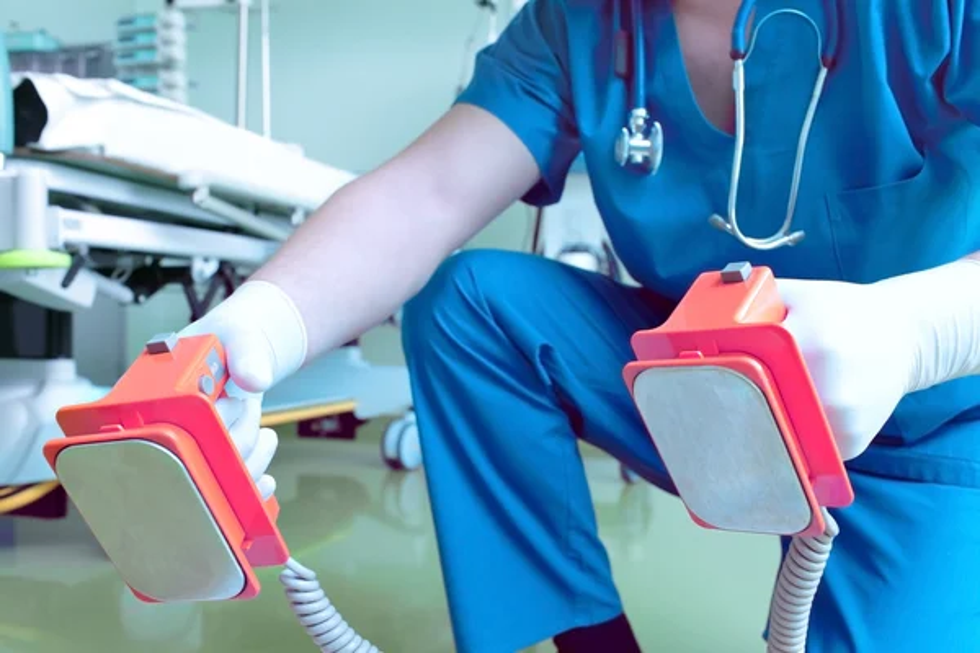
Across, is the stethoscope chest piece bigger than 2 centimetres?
Yes
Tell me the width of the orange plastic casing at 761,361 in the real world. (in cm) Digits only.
9.4
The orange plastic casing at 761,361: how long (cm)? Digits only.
14.4
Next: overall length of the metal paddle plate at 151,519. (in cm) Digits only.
12.1
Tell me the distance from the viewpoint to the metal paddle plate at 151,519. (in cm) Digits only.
83.4
